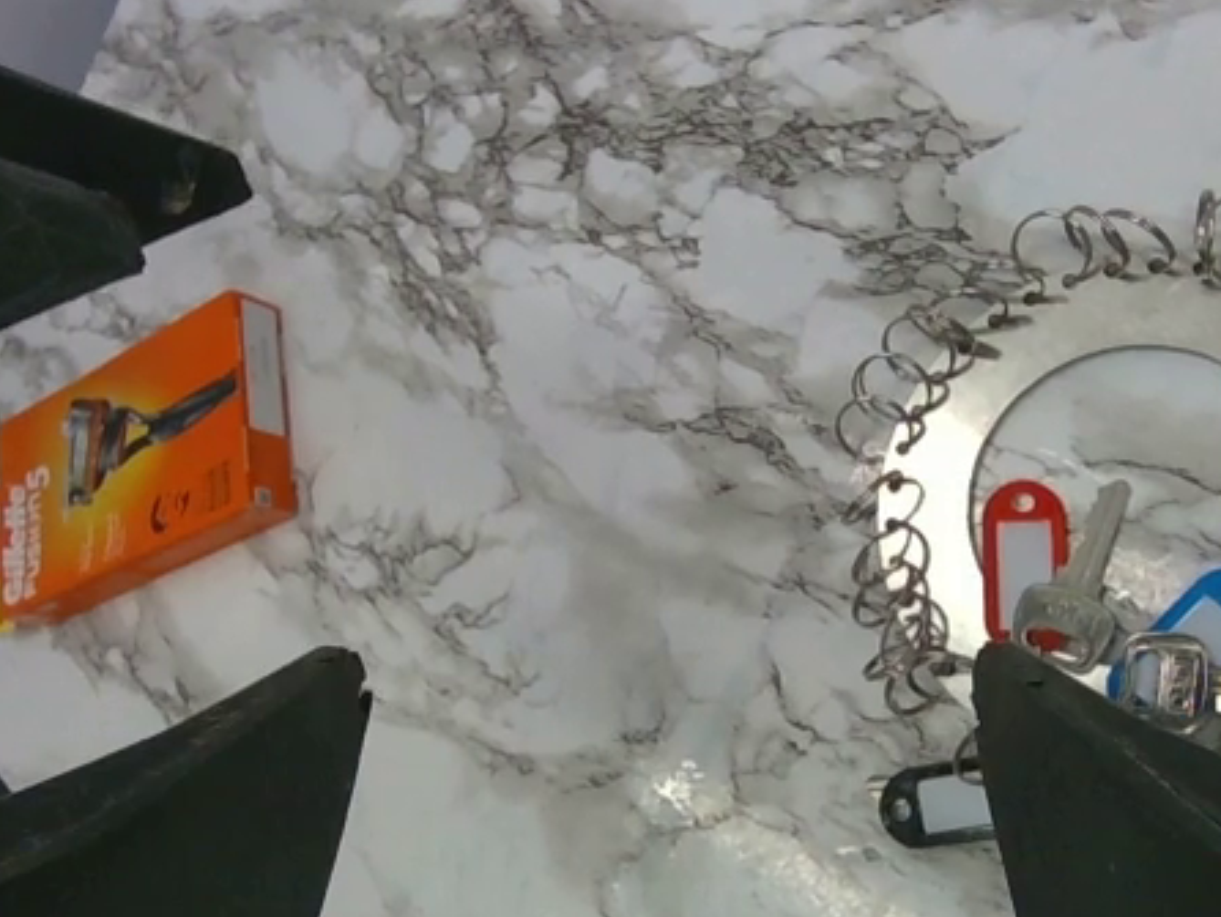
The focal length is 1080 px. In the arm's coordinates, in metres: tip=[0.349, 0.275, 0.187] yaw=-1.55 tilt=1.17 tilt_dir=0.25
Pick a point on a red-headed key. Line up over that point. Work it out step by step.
Red-headed key: pixel (1019, 540)
Going straight down, the gripper lands at: (983, 728)
Offset right in the image ≈ 0.015 m
Offset up in the image ≈ 0.051 m
Image right, in the arm's axes = (cos(yaw), sin(yaw)) = (cos(-1.55), sin(-1.55)) = (0.021, -1.000)
Image up, in the arm's axes = (-sin(yaw), cos(yaw)) = (1.000, 0.021)
Move = offset right × image right + offset up × image up = 0.015 × (0.021, -1.000) + 0.051 × (1.000, 0.021) = (0.051, -0.014) m
Target = tip + move = (0.349, 0.275) + (0.051, -0.014) = (0.400, 0.261) m
Length of the move = √(0.051² + (-0.014)²) = 0.053 m
Lined up already (within 0.02 m)? 0.053 ≥ 0.02, so no
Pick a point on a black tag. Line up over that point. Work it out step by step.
Black tag: pixel (932, 806)
Going straight down, the gripper lands at: (983, 728)
Offset right in the image ≈ -0.015 m
Offset up in the image ≈ -0.020 m
Image right, in the arm's axes = (cos(yaw), sin(yaw)) = (cos(-1.55), sin(-1.55)) = (0.021, -1.000)
Image up, in the arm's axes = (-sin(yaw), cos(yaw)) = (1.000, 0.021)
Move = offset right × image right + offset up × image up = -0.015 × (0.021, -1.000) + (-0.020) × (1.000, 0.021) = (-0.020, 0.015) m
Target = tip + move = (0.349, 0.275) + (-0.020, 0.015) = (0.329, 0.290) m
Length of the move = √((-0.020)² + 0.015²) = 0.025 m
Lined up already (within 0.02 m)? 0.025 ≥ 0.02, so no
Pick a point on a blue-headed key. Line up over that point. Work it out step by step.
Blue-headed key: pixel (1219, 611)
Going straight down, the gripper lands at: (983, 728)
Offset right in the image ≈ 0.063 m
Offset up in the image ≈ 0.027 m
Image right, in the arm's axes = (cos(yaw), sin(yaw)) = (cos(-1.55), sin(-1.55)) = (0.021, -1.000)
Image up, in the arm's axes = (-sin(yaw), cos(yaw)) = (1.000, 0.021)
Move = offset right × image right + offset up × image up = 0.063 × (0.021, -1.000) + 0.027 × (1.000, 0.021) = (0.028, -0.062) m
Target = tip + move = (0.349, 0.275) + (0.028, -0.062) = (0.377, 0.213) m
Length of the move = √(0.028² + (-0.062)²) = 0.068 m
Lined up already (within 0.02 m)? 0.068 ≥ 0.02, so no
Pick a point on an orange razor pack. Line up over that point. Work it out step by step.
Orange razor pack: pixel (138, 455)
Going straight down, the gripper lands at: (983, 728)
Offset right in the image ≈ -0.352 m
Offset up in the image ≈ 0.127 m
Image right, in the arm's axes = (cos(yaw), sin(yaw)) = (cos(-1.55), sin(-1.55)) = (0.021, -1.000)
Image up, in the arm's axes = (-sin(yaw), cos(yaw)) = (1.000, 0.021)
Move = offset right × image right + offset up × image up = -0.352 × (0.021, -1.000) + 0.127 × (1.000, 0.021) = (0.120, 0.355) m
Target = tip + move = (0.349, 0.275) + (0.120, 0.355) = (0.469, 0.630) m
Length of the move = √(0.120² + 0.355²) = 0.375 m
Lined up already (within 0.02 m)? 0.375 ≥ 0.02, so no
